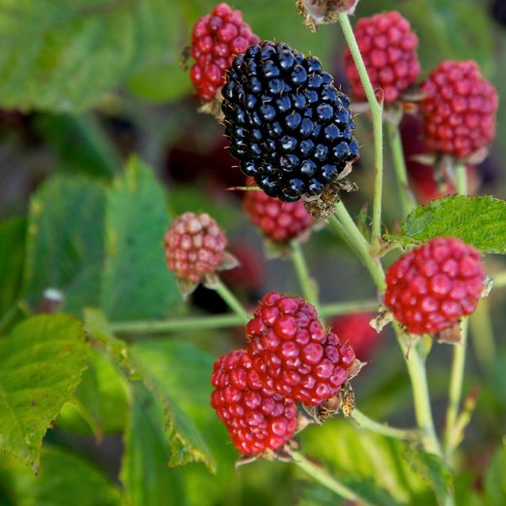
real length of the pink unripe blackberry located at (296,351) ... 1.8 centimetres.
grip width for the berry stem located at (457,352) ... 0.2 centimetres.
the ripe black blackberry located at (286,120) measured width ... 1.9 centimetres.
